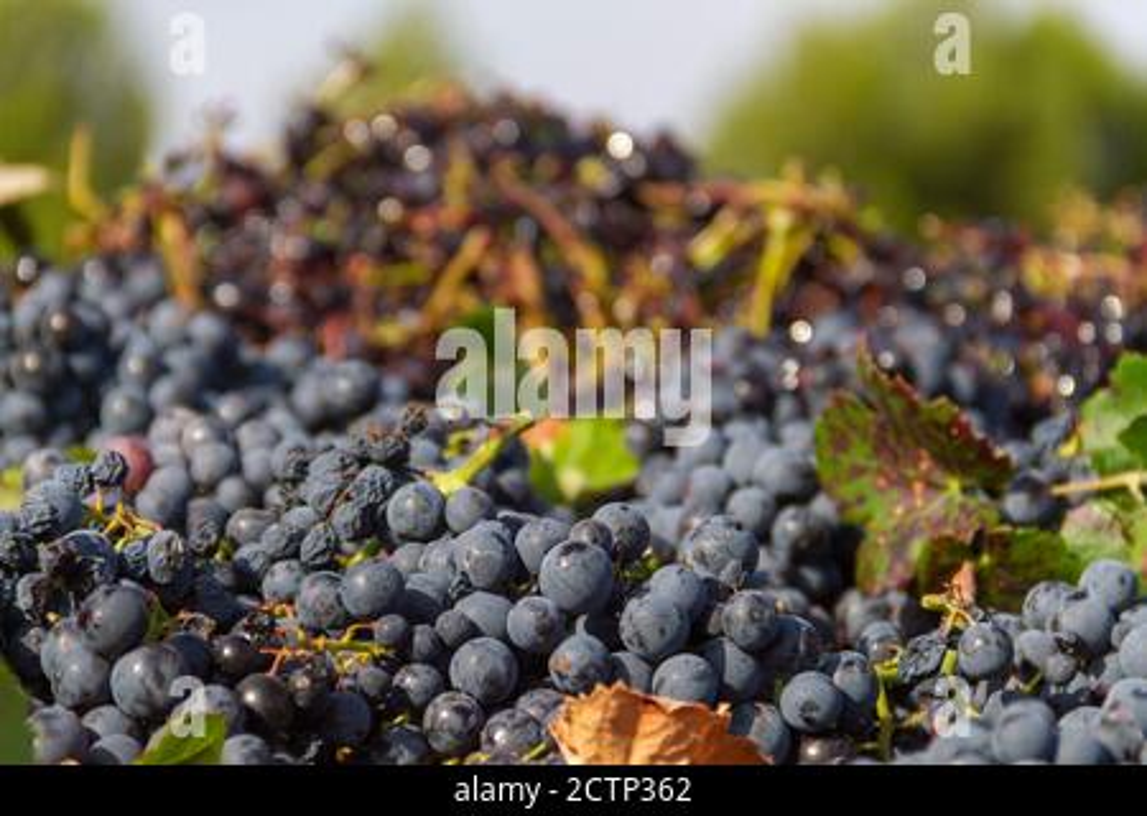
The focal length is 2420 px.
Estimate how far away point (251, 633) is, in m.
0.45
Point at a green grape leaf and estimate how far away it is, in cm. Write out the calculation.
Position in the image: (906, 473)
Edge pixels: (860, 353), (941, 546)
Span in pixels = √((941 − 860)² + (546 − 353)²) = 209 px
Physical span ≈ 4.9 cm
Distance = focal length × physical span ÷ span in pixels = 2420 × 4.9 ÷ 209 = 56.7 cm
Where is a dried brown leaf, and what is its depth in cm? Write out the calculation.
Position in the image: (646, 733)
Edge pixels: (554, 722), (765, 761)
Span in pixels = √((765 − 554)² + (761 − 722)²) = 215 px
Physical span ≈ 3.8 cm
Distance = focal length × physical span ÷ span in pixels = 2420 × 3.8 ÷ 215 = 42.8 cm
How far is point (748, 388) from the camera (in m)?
0.62
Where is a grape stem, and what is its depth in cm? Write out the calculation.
Position in the image: (480, 457)
Edge pixels: (439, 488), (531, 419)
Span in pixels = √((531 − 439)² + (488 − 419)²) = 115 px
Physical span ≈ 2.5 cm
Distance = focal length × physical span ÷ span in pixels = 2420 × 2.5 ÷ 115 = 52.6 cm
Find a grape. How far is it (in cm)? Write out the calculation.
Position in the image: (720, 549)
Edge pixels: (686, 541), (755, 559)
Span in pixels = √((755 − 686)² + (559 − 541)²) = 71 px
Physical span ≈ 1.4 cm
Distance = focal length × physical span ÷ span in pixels = 2420 × 1.4 ÷ 71 = 47.7 cm
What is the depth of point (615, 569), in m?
0.46
